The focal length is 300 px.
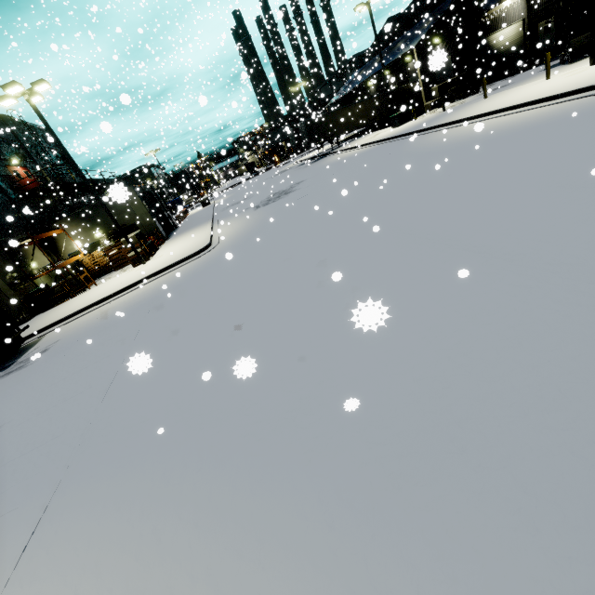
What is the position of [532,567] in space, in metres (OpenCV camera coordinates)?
(1.45, 1.67, 1.83)

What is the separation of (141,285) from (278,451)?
1301 centimetres

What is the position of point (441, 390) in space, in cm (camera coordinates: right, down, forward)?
(151, 98, 312)

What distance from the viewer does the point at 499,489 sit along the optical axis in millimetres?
2221

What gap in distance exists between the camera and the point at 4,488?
4.86 m

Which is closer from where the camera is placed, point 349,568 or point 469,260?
point 349,568

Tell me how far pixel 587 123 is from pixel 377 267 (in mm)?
8042

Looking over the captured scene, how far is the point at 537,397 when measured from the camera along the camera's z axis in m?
2.67

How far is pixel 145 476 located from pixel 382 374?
3268 mm

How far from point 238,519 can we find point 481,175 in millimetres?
9542

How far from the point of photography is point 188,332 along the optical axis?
725 cm

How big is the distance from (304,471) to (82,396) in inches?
239

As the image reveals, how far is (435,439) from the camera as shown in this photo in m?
2.72

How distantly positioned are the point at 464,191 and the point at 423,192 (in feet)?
4.86

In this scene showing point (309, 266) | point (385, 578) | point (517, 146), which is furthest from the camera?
point (517, 146)

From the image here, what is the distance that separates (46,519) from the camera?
12.7ft

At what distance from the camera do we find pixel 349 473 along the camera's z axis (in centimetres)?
277

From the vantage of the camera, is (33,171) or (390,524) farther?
(33,171)

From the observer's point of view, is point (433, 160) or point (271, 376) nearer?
point (271, 376)

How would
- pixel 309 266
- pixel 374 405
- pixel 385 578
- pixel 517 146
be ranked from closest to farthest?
pixel 385 578 < pixel 374 405 < pixel 309 266 < pixel 517 146

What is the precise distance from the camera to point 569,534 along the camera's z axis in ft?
6.21

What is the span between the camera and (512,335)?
131 inches

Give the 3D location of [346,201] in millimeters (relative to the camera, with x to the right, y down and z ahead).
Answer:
(1993, -3929, 12148)
